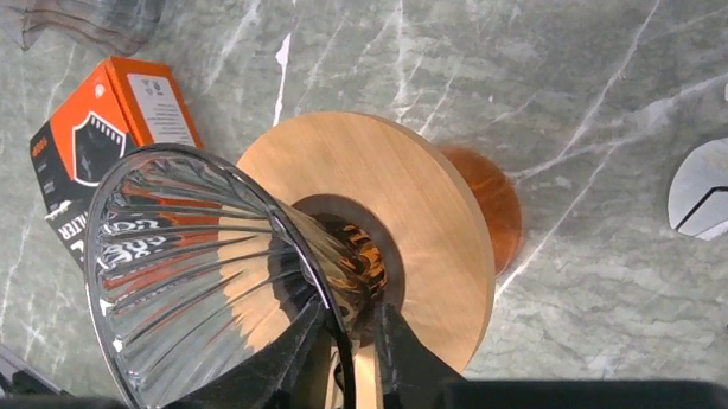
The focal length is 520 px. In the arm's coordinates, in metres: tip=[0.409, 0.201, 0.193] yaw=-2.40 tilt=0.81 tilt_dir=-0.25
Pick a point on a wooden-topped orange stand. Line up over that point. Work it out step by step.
Wooden-topped orange stand: pixel (347, 166)
Where the gripper would land: (411, 280)
Gap right in the picture ≈ -0.025 m
Gap up in the picture ≈ 0.038 m
Picture right, in the arm's axes = (cos(yaw), sin(yaw)) = (cos(-2.40), sin(-2.40)) = (-0.737, -0.675)
Picture up, in the arm's axes = (-sin(yaw), cos(yaw)) = (0.675, -0.737)
Move = gap right * picture right + gap up * picture up = -0.025 * (-0.737, -0.675) + 0.038 * (0.675, -0.737) = (0.044, -0.011) m
Goal = tip + move = (0.409, 0.201) + (0.044, -0.011) = (0.453, 0.190) m
Length of the move = sqrt(0.044^2 + (-0.011)^2) = 0.045 m
Lined up to begin with (within 0.02 m)? 0.045 >= 0.02, so no
